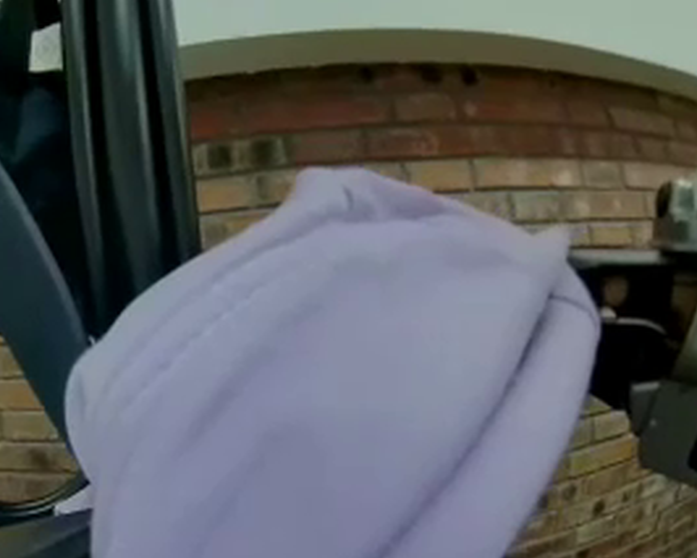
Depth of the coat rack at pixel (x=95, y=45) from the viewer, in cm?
14.2

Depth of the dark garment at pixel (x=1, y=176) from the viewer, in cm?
10.3

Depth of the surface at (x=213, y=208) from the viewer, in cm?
56.3

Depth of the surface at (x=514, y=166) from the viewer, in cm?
70.4

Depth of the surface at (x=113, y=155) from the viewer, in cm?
14.5

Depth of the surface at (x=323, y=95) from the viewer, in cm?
61.5

